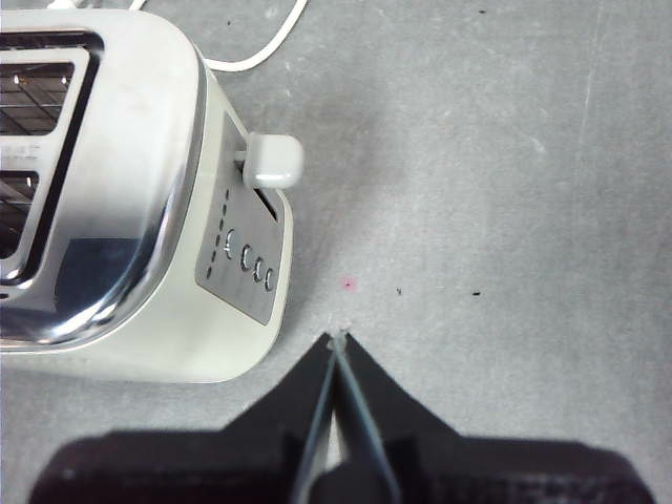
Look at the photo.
Query: what depth is pixel [570, 165] at
A: 52.3 centimeters
B: 35.1 centimeters
Result: B
Query: what depth is pixel [221, 282] at
A: 11.9 centimeters
B: 22.1 centimeters
Result: B
Query: what depth is pixel [310, 255] at
A: 94.1 centimeters
B: 35.8 centimeters
C: 152.4 centimeters
D: 58.1 centimeters
Result: B
Query: what depth is pixel [311, 287] at
A: 68.0 centimeters
B: 18.0 centimeters
C: 35.0 centimeters
D: 132.1 centimeters
Result: C
